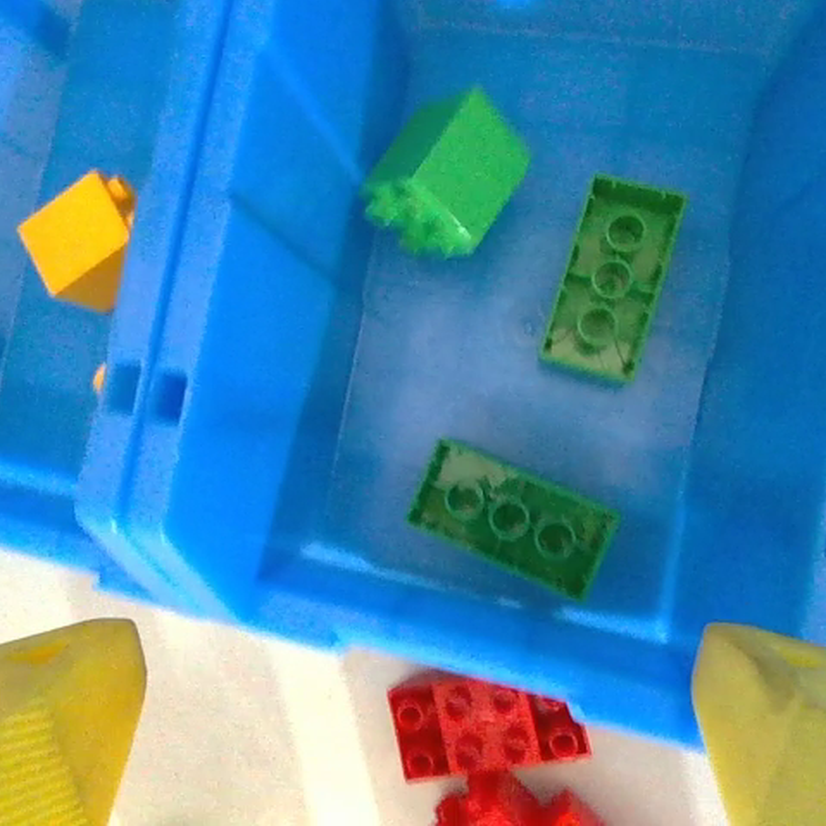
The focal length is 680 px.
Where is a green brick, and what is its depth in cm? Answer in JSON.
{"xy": [523, 523], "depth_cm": 22.5}
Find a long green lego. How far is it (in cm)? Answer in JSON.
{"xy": [442, 183], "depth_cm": 21.6}
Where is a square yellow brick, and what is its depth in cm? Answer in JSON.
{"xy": [75, 238], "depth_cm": 24.4}
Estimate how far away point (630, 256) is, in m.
0.222
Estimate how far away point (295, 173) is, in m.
0.184
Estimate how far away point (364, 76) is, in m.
0.216
